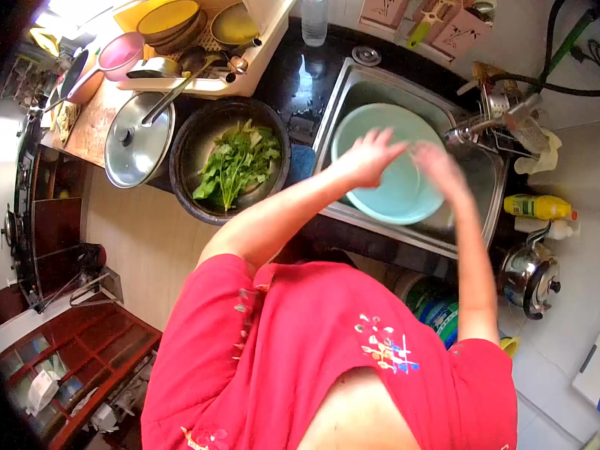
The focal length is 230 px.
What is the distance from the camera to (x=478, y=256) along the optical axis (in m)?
0.288

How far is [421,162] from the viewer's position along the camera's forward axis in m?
0.377

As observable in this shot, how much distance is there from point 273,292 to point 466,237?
31.2cm

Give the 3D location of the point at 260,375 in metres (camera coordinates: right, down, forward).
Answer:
(-0.035, 0.122, 0.158)

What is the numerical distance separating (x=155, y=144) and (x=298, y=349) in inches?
26.09

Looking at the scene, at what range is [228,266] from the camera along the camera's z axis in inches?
8.82

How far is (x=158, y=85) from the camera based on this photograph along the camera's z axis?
37.9 centimetres

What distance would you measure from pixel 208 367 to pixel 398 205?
0.632 metres

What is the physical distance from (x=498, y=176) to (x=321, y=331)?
745 mm

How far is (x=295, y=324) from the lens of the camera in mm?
221

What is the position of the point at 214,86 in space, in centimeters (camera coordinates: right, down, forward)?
(-17.9, -27.7, 37.9)

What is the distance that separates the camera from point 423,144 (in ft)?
1.234

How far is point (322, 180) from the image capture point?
0.308 m

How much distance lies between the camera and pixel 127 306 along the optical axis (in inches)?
64.02

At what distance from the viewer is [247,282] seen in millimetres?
228

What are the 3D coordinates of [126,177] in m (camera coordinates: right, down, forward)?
(-0.446, -0.120, 0.456)
